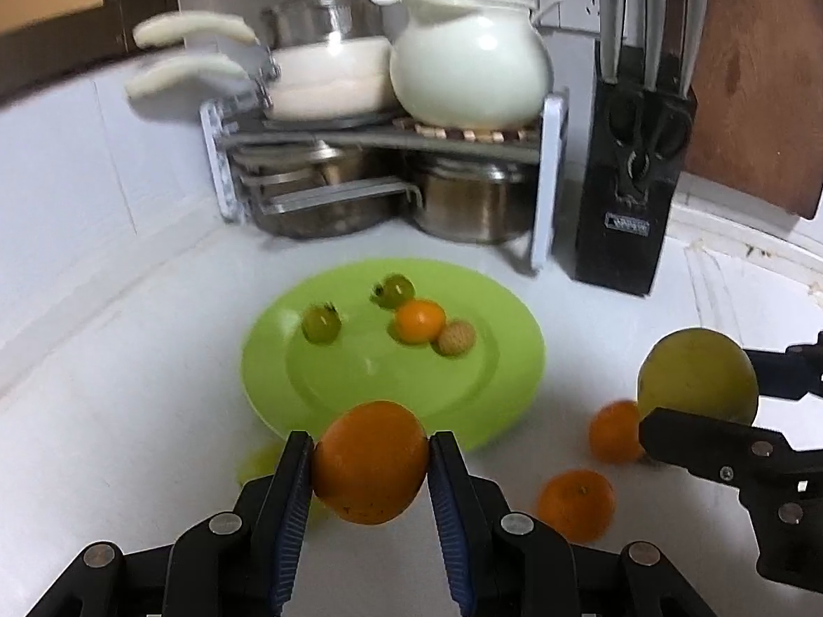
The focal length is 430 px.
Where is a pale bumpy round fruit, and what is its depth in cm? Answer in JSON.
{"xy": [699, 371], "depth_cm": 11.3}
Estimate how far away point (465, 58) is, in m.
0.295
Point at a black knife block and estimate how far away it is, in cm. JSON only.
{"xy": [622, 229], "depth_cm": 33.9}
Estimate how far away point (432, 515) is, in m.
0.222
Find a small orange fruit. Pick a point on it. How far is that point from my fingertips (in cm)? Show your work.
Where the fingertips would meet: at (370, 446), depth ≈ 13.1 cm
Small orange fruit: at (373, 453), depth ≈ 10.6 cm
Forward = object depth − fingertip depth = 10.6 − 13.1 = -2.5 cm
Right of the fingertips ≈ 0.1 cm
Down from the fingertips ≈ -0.4 cm
Distance = √(forward² + right² + down²) = √((-2.5)² + 0.1² + (-0.4)²) = 2.5 cm
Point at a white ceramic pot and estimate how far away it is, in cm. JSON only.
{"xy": [470, 62], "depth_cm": 29.5}
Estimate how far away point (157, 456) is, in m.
0.265
